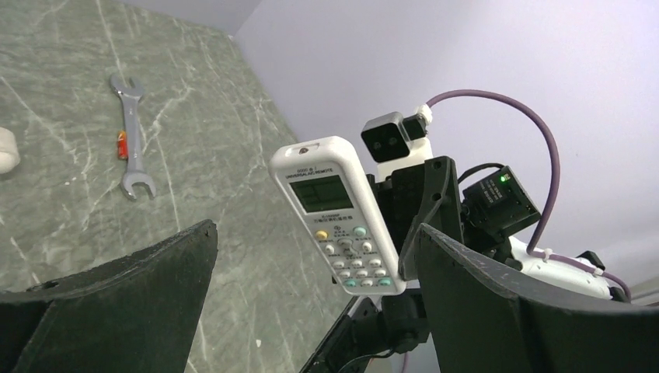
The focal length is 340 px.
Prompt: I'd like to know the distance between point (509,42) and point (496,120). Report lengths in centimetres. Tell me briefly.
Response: Close to 15cm.

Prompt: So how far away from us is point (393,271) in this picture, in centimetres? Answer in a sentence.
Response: It's about 22cm away.

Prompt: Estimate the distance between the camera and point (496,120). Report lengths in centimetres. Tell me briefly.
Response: Depth: 68cm.

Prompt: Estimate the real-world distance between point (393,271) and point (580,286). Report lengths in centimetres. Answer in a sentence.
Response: It comes to 36cm.

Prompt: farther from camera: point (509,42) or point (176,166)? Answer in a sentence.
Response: Point (509,42) is further away.

